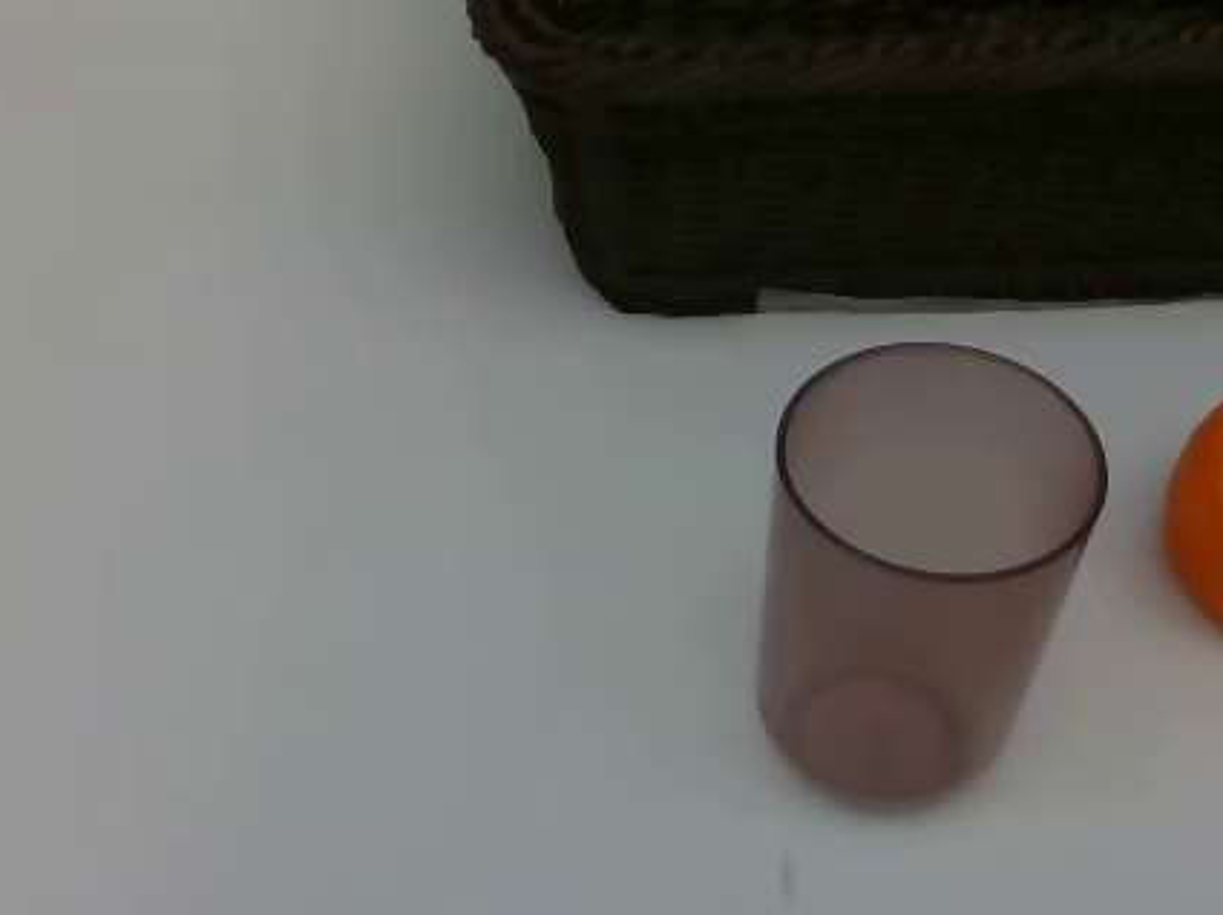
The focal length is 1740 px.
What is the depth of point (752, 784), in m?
0.43
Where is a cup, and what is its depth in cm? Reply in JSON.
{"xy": [916, 574], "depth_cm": 35.3}
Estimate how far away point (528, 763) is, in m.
0.44
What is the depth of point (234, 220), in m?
0.55
